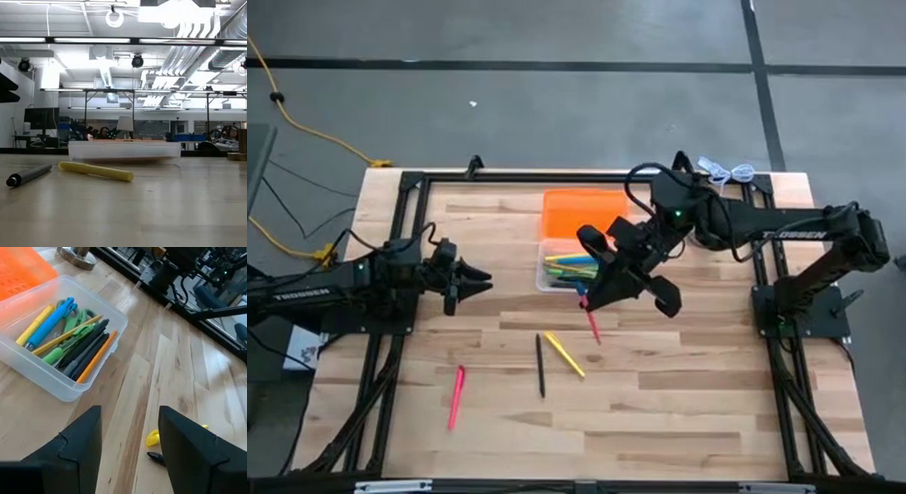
Quick one: fingertip distance to the box at pixel [50, 344]?
A: 4 inches B: 8 inches C: 2 inches D: 1 inch
Answer: B
